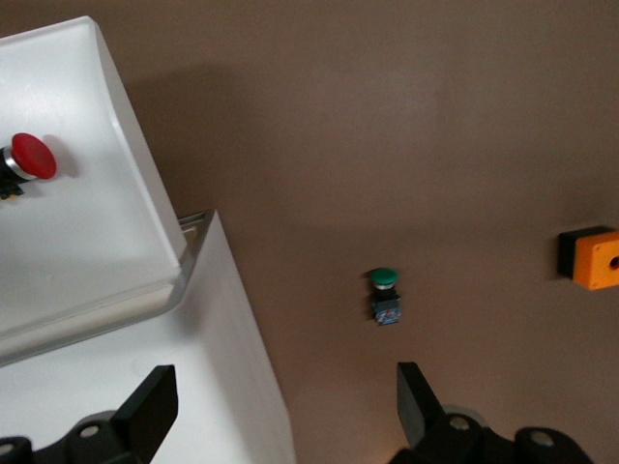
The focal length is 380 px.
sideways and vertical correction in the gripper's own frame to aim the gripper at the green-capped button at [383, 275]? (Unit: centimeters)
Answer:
12 cm right, 4 cm down
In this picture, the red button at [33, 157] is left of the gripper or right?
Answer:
Left
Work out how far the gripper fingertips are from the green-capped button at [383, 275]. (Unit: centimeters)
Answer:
About 39 cm
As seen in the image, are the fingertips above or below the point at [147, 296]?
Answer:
Below
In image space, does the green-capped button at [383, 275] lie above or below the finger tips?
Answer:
Above
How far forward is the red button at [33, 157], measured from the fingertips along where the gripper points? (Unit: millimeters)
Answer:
About 138 mm
